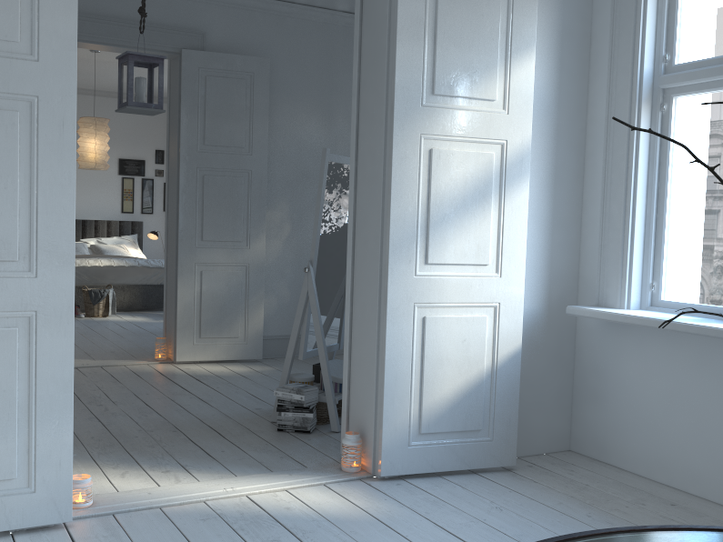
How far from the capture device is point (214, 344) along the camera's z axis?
20.2 feet

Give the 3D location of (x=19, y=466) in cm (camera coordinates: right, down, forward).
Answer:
(-116, 67, 272)

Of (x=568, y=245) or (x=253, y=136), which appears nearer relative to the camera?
(x=568, y=245)

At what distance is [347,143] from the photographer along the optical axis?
675 centimetres

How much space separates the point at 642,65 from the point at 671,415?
61.3 inches

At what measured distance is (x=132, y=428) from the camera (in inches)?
164

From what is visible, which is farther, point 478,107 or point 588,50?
point 588,50

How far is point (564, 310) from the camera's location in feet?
13.1

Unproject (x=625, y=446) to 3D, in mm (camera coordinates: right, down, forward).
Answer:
(1227, 815, 3761)

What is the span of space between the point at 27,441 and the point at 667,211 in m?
2.80

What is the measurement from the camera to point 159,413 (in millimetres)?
4518

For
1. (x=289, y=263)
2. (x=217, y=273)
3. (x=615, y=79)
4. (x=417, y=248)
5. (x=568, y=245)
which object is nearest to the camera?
(x=417, y=248)

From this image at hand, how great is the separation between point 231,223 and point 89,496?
3384 millimetres

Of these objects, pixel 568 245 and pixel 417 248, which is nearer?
pixel 417 248

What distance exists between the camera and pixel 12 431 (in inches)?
106

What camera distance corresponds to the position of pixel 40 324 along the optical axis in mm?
2720

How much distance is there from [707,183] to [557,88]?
836 millimetres

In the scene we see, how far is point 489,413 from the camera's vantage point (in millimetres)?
3626

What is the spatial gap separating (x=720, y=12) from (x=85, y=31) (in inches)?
163

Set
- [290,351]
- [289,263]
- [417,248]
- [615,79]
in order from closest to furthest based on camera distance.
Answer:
[417,248]
[615,79]
[290,351]
[289,263]

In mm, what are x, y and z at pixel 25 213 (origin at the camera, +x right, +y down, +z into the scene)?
(-1122, -193, 2683)

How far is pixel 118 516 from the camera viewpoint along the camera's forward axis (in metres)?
2.94

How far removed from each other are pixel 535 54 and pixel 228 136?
121 inches
